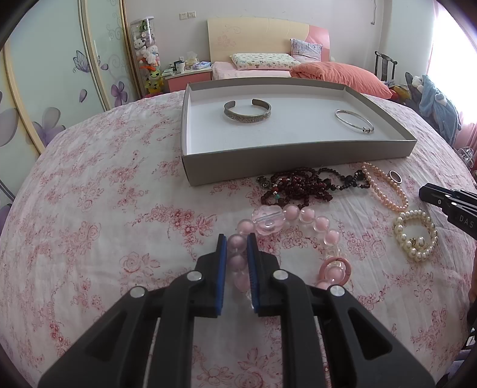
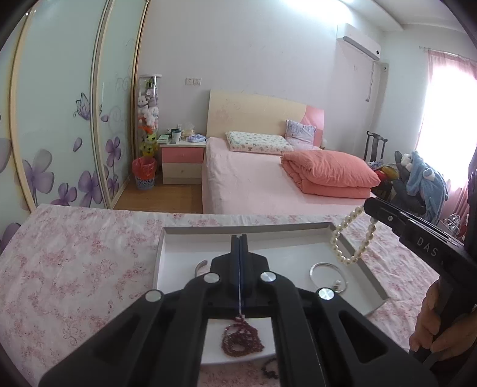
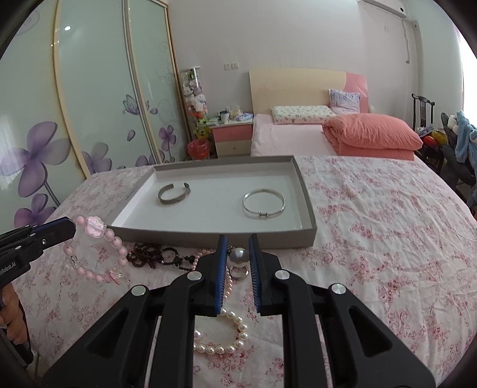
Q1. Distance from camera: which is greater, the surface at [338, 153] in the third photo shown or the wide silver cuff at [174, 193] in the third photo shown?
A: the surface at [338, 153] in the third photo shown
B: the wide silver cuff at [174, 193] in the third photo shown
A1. A

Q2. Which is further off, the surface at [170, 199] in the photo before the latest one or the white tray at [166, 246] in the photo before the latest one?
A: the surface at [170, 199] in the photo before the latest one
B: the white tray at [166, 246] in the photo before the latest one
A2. A

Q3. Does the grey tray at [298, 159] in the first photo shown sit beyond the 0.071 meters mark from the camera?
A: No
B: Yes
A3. B

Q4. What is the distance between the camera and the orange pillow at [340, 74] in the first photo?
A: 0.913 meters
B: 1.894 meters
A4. A

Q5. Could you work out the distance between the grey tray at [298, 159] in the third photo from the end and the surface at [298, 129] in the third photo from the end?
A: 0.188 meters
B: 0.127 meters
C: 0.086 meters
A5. C

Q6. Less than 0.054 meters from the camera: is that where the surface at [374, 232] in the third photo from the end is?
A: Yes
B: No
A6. B

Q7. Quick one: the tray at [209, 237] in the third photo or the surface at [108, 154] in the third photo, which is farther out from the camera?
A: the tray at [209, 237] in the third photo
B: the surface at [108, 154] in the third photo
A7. B

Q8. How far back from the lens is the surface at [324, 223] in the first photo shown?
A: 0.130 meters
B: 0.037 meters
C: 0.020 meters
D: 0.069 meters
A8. A

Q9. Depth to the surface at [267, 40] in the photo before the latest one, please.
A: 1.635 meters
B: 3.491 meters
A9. A

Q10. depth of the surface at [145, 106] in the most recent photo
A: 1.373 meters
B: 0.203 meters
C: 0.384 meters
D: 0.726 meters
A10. A

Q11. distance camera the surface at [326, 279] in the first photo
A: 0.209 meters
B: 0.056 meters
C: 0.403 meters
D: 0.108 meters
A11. D

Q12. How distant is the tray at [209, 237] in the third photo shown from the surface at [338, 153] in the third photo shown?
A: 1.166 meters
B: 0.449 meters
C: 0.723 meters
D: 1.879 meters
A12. A

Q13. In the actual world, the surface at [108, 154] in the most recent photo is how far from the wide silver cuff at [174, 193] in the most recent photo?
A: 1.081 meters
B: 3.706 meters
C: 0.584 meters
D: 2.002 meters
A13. A

